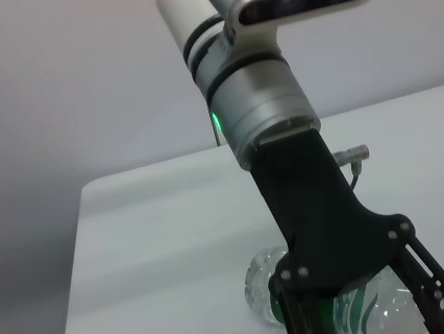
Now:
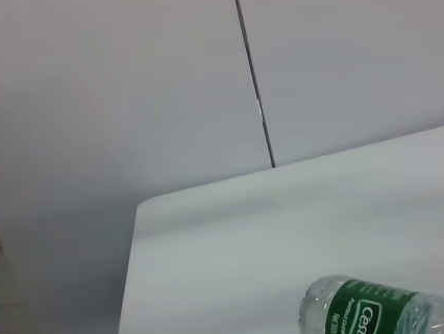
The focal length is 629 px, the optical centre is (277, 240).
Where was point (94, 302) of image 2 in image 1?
[41, 285]
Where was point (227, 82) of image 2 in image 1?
[169, 61]
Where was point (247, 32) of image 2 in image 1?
hidden
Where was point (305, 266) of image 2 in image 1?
[251, 240]
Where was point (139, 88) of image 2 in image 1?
[78, 67]
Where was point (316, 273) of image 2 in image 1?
[262, 246]
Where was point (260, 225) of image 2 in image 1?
[206, 203]
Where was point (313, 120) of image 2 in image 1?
hidden
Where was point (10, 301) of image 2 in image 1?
out of view
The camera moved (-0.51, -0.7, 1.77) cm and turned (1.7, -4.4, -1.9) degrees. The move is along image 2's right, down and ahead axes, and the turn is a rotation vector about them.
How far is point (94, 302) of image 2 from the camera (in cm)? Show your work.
Same point in image 1: (41, 285)
Lens distortion: small
Without the rotation = (41, 285) rotated by (-1.7, 4.4, 1.9) degrees = (93, 296)
Disparity in y = 296 - 302 = -6 px, too small to triangulate
Estimated depth ~ 94.0 cm
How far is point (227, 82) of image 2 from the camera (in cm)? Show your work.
Same point in image 1: (169, 61)
Lens distortion: small
Without the rotation = (169, 61) rotated by (-1.7, 4.4, 1.9) degrees = (224, 80)
Disparity in x = 224 - 227 = -3 px, too small to triangulate
Estimated depth ~ 84.6 cm
